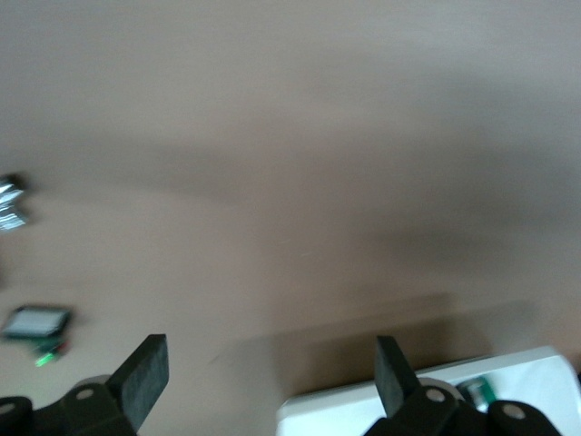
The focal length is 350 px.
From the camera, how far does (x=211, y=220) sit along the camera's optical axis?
30.9cm

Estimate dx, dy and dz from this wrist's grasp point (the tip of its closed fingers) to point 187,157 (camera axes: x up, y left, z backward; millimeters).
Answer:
(113, 74, -114)

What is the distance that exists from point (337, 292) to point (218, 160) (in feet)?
0.598

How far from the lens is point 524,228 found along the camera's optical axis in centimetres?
34.6

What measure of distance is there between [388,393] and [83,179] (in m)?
0.272

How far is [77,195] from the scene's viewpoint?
28.6cm

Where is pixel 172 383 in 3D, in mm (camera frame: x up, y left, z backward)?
(-191, 142, -412)

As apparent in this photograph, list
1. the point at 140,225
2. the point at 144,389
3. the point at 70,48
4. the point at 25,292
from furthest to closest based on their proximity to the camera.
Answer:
the point at 25,292 → the point at 140,225 → the point at 70,48 → the point at 144,389

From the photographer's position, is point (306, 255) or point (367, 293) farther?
point (367, 293)

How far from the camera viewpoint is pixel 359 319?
387mm

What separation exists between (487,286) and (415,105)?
0.226 metres

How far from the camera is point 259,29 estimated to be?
238mm

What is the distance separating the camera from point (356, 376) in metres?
0.438

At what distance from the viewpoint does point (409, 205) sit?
320 mm

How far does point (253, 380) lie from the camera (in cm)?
42.2

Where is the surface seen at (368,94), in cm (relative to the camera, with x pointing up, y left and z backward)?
(9.7, -5.7, -26.7)

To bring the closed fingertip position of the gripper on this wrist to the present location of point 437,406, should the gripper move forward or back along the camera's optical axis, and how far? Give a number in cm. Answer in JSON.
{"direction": "back", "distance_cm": 6.5}

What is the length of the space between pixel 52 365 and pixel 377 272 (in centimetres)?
36.3

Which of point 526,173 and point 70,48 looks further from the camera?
point 526,173

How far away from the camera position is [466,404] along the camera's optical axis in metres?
0.108

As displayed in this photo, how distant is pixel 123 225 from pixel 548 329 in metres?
0.494

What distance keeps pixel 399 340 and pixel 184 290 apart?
0.824ft

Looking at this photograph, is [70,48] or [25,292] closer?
[70,48]

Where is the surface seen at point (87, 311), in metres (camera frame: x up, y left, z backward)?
(-0.088, 0.204, -0.346)

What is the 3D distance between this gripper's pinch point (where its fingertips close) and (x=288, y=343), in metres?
0.244

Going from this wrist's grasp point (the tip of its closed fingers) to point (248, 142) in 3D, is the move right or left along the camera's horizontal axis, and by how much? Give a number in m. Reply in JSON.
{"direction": "left", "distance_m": 0.025}

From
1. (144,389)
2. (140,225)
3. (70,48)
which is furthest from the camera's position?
(140,225)
